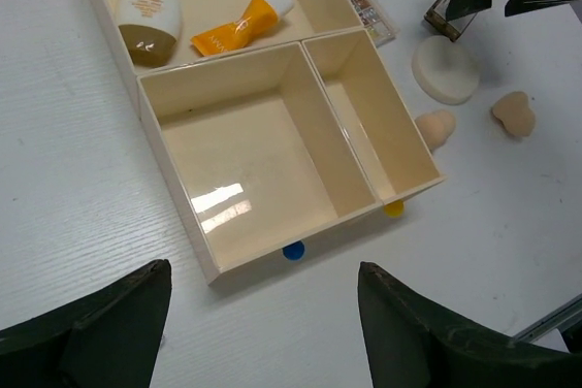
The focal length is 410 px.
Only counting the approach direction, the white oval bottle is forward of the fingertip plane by 0.309m.
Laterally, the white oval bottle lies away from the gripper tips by 0.118m to the left.
